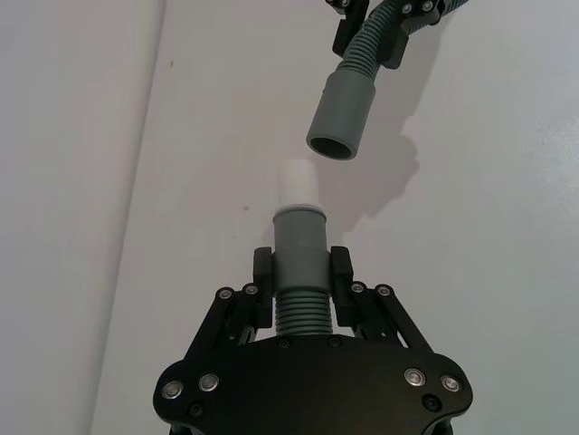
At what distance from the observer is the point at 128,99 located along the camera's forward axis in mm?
470

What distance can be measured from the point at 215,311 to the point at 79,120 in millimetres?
390

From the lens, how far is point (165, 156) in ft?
1.34

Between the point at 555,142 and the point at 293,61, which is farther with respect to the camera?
the point at 293,61

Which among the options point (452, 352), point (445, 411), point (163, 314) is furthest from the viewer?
point (163, 314)

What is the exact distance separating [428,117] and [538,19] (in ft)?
0.34

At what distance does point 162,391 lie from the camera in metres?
0.09

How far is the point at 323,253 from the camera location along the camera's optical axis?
0.15 meters

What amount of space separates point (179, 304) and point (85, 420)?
146 mm

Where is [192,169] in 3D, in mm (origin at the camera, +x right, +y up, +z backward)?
(-104, 53, -386)

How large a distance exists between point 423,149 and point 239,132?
0.19 metres

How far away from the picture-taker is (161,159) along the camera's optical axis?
408 millimetres

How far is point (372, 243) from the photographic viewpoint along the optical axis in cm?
27.9

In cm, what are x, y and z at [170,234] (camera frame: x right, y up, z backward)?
(-12.3, -1.6, -37.1)

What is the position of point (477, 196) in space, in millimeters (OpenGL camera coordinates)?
(135, 16, -253)

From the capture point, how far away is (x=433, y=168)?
26.9cm

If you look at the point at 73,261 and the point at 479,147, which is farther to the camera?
the point at 73,261

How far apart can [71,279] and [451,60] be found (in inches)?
16.31

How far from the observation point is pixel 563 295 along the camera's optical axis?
0.22 m

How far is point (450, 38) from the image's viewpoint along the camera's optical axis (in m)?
0.28

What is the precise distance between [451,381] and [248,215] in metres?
0.26

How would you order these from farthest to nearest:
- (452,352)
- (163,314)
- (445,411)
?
(163,314) → (452,352) → (445,411)

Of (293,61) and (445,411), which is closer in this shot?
(445,411)
